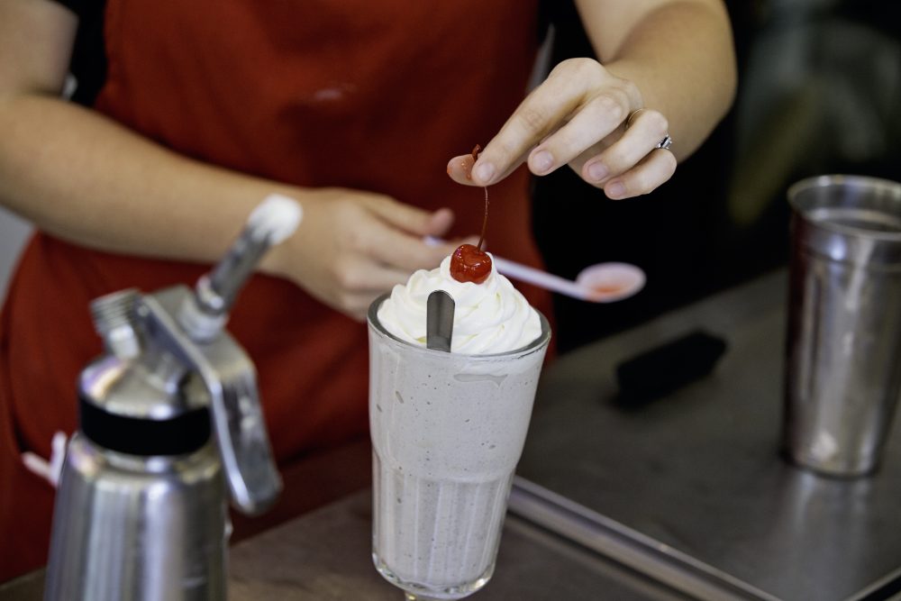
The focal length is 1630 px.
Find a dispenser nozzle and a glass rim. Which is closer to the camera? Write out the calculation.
Dispenser nozzle: at (238, 266), depth: about 59.3 cm
Glass rim: at (474, 357), depth: about 75.1 cm
Depths: 59.3 < 75.1
Answer: dispenser nozzle
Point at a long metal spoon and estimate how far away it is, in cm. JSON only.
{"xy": [439, 321], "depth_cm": 74.6}
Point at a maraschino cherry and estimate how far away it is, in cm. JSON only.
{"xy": [470, 254], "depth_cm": 78.7}
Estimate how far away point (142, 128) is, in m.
1.078
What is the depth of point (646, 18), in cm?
105.0
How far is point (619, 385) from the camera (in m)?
1.114
